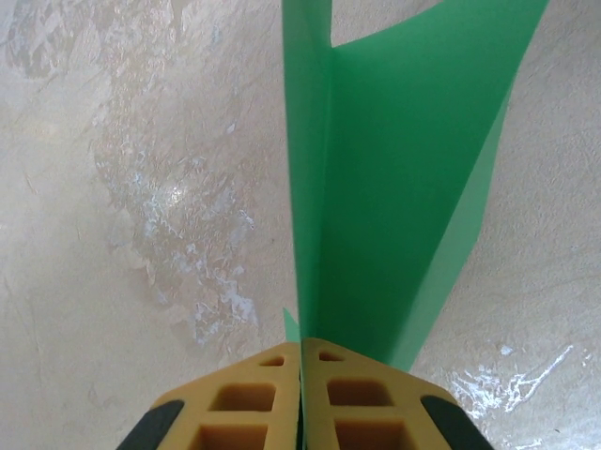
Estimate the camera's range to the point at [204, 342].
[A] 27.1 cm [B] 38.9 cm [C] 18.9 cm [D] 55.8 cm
[C]
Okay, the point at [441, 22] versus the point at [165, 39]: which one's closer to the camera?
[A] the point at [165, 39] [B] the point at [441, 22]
[B]
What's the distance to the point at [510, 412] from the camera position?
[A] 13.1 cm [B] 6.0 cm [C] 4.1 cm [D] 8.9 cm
[A]
